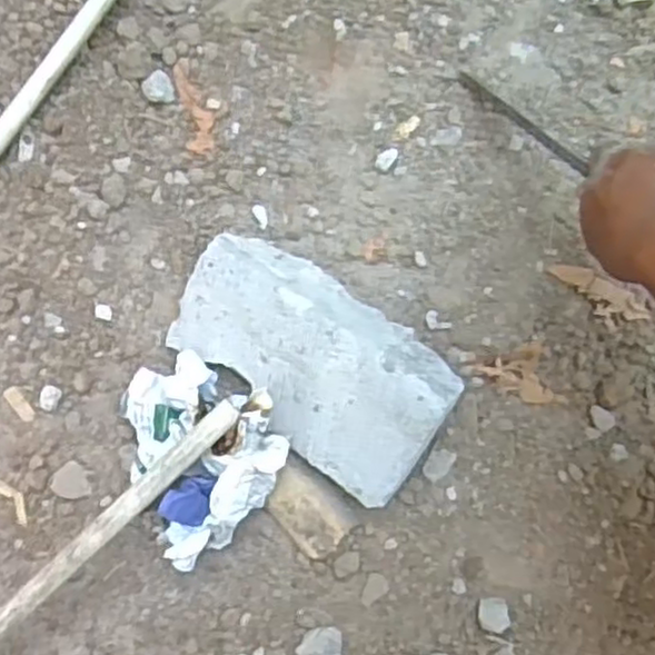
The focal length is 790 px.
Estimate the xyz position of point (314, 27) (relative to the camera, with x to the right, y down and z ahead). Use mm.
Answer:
(-10, -241, 651)

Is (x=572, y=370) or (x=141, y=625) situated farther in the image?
(x=572, y=370)

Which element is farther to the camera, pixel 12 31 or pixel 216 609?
pixel 12 31

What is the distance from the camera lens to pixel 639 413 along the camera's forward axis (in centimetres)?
59.9

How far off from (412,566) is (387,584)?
0.023m

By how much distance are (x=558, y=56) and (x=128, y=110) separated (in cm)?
34.9

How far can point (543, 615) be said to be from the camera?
55.5 centimetres

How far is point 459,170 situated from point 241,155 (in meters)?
0.171

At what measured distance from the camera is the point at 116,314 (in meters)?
0.597

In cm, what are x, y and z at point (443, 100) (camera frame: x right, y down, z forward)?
(9.2, -18.0, 63.8)

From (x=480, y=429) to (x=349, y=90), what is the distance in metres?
0.287

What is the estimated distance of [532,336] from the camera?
600 mm

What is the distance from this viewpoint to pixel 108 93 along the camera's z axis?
633 mm

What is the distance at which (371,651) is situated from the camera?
541mm

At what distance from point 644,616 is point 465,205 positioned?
13.20 inches

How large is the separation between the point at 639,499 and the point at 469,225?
24.4 centimetres

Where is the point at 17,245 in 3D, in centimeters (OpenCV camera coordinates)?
(-23.1, -6.1, 60.1)

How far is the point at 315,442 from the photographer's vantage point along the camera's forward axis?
1.786 feet

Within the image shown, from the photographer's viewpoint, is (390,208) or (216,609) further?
(390,208)

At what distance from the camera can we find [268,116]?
2.084 ft

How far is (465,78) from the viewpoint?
639 millimetres
